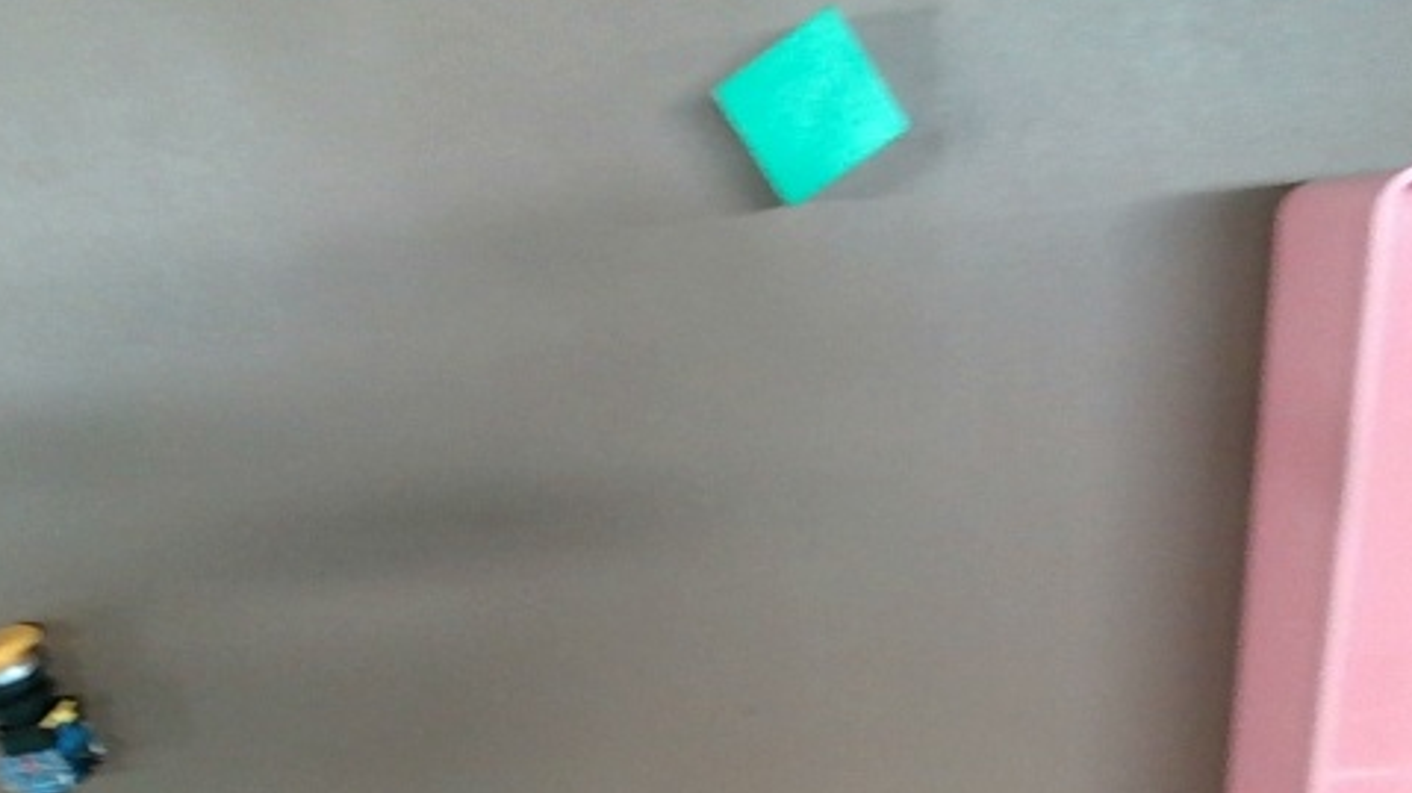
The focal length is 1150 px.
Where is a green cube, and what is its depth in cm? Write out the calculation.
Position in the image: (812, 107)
Edges: (747, 150), (874, 65)
Span in pixels = sqrt((874 - 747)^2 + (150 - 65)^2) = 153 px
True span: about 5.0 cm
Distance from the camera = focal length * true span / span in pixels = 1150 * 5.0 / 153 = 37.6 cm
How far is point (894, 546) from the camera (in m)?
0.485
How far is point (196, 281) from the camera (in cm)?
48.1
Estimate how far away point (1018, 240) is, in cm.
44.0
